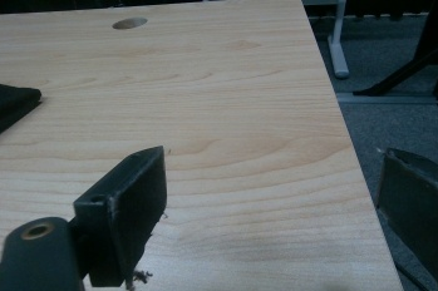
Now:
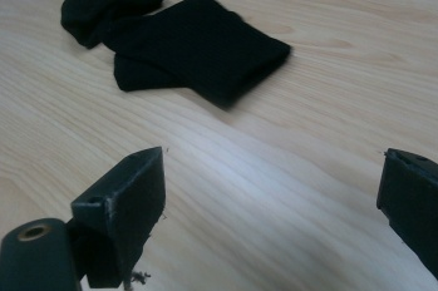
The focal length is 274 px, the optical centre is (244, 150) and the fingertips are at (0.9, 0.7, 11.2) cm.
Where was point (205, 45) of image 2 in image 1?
out of view
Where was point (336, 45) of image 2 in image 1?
[84, 82]
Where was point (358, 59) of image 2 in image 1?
[100, 85]
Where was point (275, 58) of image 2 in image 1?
[22, 100]
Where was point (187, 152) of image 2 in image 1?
out of view
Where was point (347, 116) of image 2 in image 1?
[87, 120]
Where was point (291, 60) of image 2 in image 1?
[46, 100]
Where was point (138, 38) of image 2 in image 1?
out of view
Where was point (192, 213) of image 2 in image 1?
out of view
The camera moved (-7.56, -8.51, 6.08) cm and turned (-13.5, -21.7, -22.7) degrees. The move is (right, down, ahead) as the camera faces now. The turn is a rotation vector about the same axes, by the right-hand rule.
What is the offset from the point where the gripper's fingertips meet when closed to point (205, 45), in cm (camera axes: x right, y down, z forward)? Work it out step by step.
In image 1: out of view, so can't triangulate
Depth by eye ≈ 19.8 cm
Right of the camera = (x - centre x) * depth / focal length = (205 - 244) * 19.8 / 274 = -2.8 cm
Down from the camera = (y - centre y) * depth / focal length = (45 - 150) * 19.8 / 274 = -7.6 cm
From the fingertips = (right, down, depth) - fingertips = (-2.8, -7.6, 19.8) - (0.9, 0.7, 11.2) = (-3.7, -8.3, 8.6) cm
Would closing now pinch that exact spot? no
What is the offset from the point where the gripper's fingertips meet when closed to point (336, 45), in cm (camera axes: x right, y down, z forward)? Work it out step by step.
In image 1: (84, 82)
Lens distortion: small
With the camera's turn undone = (84, 82) rotated by (13.5, 21.7, 22.7) degrees = (240, -16)
Disparity in x = 240 - 336 = -96 px
Pixels from centre = 240 - 244 = -4 px
Depth = (focal length * move right - pixels from centre * move ahead) / disparity = (274 * (-7.56) - (-4) * 6.08) / (-96) = (-2071.44 - (-24.32)) / (-96) = -2047.12 / (-96) = 21.3 cm
Right of the camera = (x - centre x) * depth / focal length = (336 - 244) * 21.3 / 274 = 7.2 cm
Down from the camera = (y - centre y) * depth / focal length = (45 - 150) * 21.3 / 274 = -8.2 cm
From the fingertips = (right, down, depth) - fingertips = (7.2, -8.2, 21.3) - (0.9, 0.7, 11.2) = (6.3, -8.9, 10.1) cm
Would closing now pinch that exact spot? no
